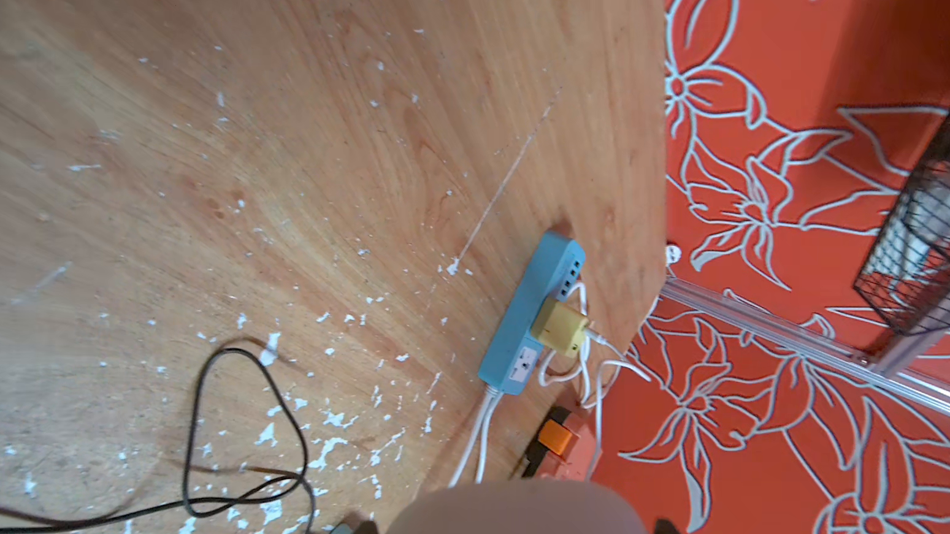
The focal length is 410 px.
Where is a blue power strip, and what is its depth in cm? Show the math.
Location: (557, 262)
Edge pixels: (497, 388), (569, 238)
Size in the image = sqrt((569 - 497)**2 + (388 - 238)**2) = 166 px
Real size ~ 15.5 cm
Depth = focal length * real size / size in the image = 410 * 15.5 / 166 = 38.3 cm
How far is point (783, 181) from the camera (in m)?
0.575
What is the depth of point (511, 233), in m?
0.377
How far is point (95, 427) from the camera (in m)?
0.181
